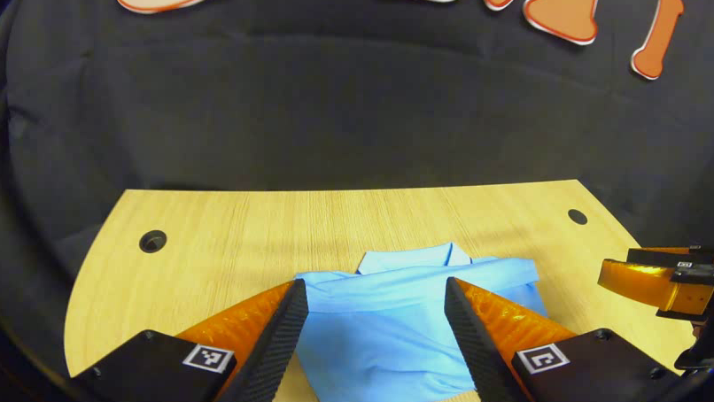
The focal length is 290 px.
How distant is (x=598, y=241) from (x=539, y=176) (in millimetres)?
224

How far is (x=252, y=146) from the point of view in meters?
0.416

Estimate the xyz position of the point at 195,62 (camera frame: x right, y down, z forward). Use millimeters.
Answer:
(-226, -204, 296)

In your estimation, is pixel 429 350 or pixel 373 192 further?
pixel 373 192

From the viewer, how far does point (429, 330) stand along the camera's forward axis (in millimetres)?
311

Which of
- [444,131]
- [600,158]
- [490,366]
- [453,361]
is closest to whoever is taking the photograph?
[490,366]

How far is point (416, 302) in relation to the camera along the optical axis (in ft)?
1.133

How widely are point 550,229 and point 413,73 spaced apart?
0.423 m

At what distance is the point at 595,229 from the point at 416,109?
49.6cm

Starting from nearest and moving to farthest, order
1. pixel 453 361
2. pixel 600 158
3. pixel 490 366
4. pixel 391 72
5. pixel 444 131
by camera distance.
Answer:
pixel 490 366, pixel 453 361, pixel 391 72, pixel 444 131, pixel 600 158

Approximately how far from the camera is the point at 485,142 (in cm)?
44.1

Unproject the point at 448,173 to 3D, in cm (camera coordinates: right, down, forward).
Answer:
(17.2, -5.6, 51.0)

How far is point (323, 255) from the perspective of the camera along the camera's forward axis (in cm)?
41.6

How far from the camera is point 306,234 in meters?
0.448

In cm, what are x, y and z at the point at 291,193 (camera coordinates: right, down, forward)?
(-12.4, -1.4, 52.3)

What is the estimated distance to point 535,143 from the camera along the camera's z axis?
0.447 metres

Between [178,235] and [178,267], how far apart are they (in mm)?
77

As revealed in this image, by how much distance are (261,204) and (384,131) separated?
26.4 centimetres

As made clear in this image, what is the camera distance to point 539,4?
0.743 feet

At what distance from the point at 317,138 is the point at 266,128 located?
0.080 meters

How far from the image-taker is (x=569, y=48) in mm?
276

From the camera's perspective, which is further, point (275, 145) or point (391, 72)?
point (275, 145)

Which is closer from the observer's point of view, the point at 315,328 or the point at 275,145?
the point at 315,328
